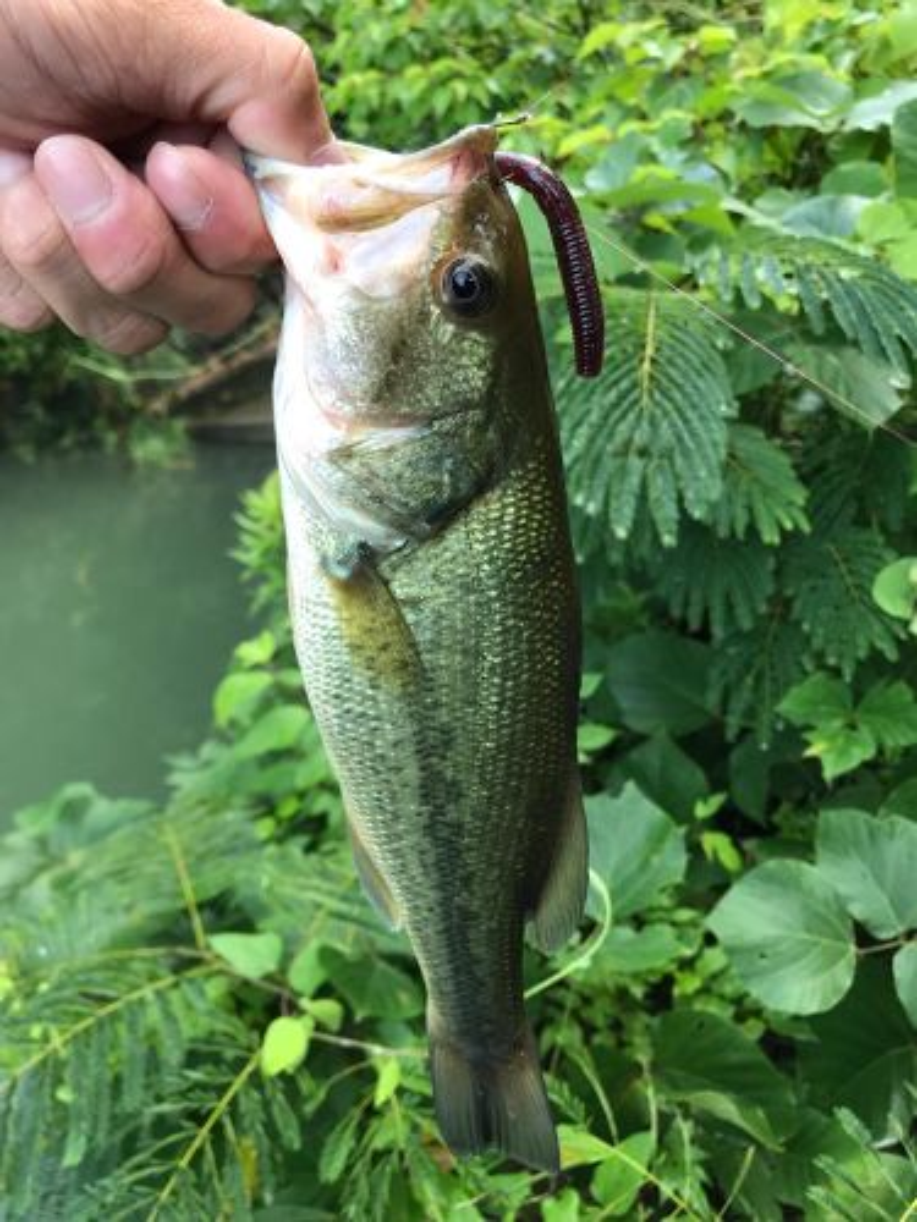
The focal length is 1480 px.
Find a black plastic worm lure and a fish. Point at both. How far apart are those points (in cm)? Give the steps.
Black plastic worm lure: pixel (566, 255), depth: about 37.7 cm
Fish: pixel (438, 580), depth: about 40.8 cm
Difference in the image plane: about 8.8 cm
Depth difference = 40.8 - 37.7 = 3.1 cm
Total distance = sqrt(difference in the image plane^2 + depth difference^2) = sqrt(8.8^2 + 3.1^2) = 9.3 cm
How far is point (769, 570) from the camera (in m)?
0.600
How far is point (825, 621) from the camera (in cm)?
59.8
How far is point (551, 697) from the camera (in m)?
0.420
